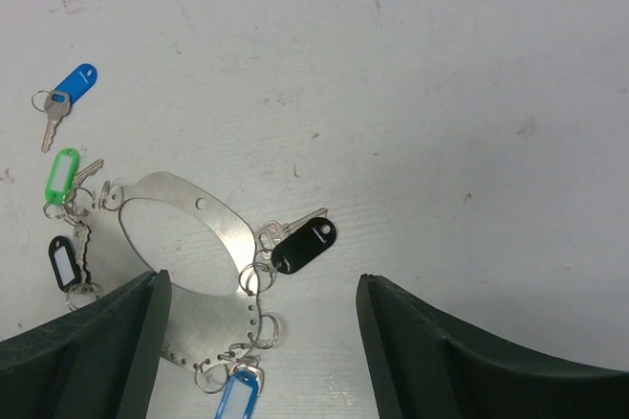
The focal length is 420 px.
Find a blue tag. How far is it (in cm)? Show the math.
Location: (80, 80)
Edges: (67, 93), (94, 68)
Span in the image = sqrt((94 - 67)^2 + (93 - 68)^2) = 37 px
Real span: about 3.0 cm
Depth = focal length * real span / span in the image = 420 * 3.0 / 37 = 34.1 cm
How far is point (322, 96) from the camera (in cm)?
28.8
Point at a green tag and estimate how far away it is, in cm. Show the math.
Location: (66, 162)
Edges: (53, 202), (71, 148)
Span in the image = sqrt((71 - 53)^2 + (202 - 148)^2) = 57 px
Real span: about 4.7 cm
Depth = focal length * real span / span in the image = 420 * 4.7 / 57 = 34.6 cm
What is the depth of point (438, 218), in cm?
25.9
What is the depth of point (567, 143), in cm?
24.4
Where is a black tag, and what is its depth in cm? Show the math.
Location: (311, 239)
Edges: (274, 267), (332, 224)
Span in the image = sqrt((332 - 274)^2 + (267 - 224)^2) = 72 px
Real span: about 4.8 cm
Depth = focal length * real span / span in the image = 420 * 4.8 / 72 = 28.0 cm
